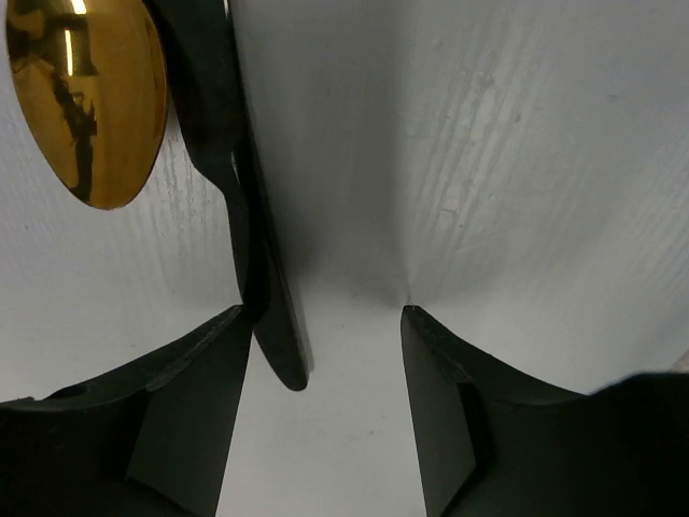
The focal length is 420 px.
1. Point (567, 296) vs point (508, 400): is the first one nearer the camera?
No
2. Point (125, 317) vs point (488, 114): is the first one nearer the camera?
No
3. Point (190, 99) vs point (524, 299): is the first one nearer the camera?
Yes
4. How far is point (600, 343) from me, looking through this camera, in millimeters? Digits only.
170
